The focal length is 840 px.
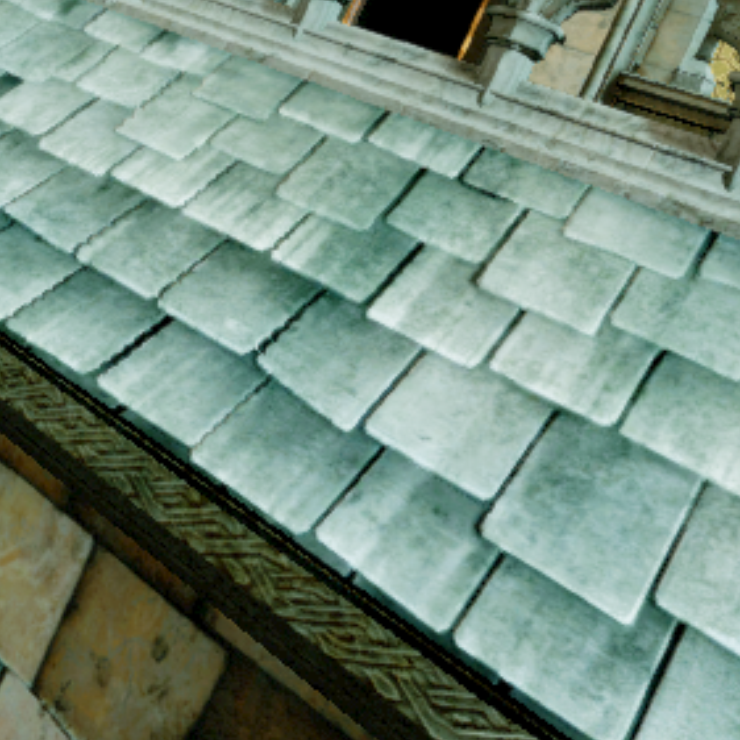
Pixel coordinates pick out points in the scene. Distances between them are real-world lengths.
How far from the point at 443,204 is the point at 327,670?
1.60m

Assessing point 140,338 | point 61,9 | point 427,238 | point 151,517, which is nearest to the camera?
point 151,517

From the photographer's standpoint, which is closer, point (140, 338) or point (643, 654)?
point (643, 654)

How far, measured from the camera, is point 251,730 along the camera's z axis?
2.80 metres

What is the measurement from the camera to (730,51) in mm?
17044

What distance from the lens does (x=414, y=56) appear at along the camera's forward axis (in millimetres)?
3611

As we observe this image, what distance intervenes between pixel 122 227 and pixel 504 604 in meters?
1.89

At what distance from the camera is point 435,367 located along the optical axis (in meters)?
2.70

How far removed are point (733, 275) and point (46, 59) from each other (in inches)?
124

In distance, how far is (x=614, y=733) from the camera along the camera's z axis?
2040mm

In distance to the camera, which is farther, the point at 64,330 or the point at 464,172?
the point at 464,172

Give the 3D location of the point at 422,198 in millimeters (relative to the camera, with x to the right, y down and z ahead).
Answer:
(190, -654, 3121)

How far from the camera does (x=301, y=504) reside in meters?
2.37

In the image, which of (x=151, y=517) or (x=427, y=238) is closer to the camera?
(x=151, y=517)

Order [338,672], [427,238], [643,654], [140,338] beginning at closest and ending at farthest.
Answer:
[643,654], [338,672], [140,338], [427,238]

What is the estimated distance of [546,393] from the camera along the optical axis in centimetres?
262

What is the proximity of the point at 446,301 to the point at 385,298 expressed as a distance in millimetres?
202

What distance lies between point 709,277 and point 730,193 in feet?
1.49

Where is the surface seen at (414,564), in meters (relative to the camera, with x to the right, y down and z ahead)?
(0.10, 0.48, 2.28)

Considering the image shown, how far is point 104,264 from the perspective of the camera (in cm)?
296

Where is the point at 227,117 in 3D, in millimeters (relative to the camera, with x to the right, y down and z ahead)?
(-616, -1098, 3471)

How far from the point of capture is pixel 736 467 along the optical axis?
247 cm

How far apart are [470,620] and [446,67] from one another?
2.35m
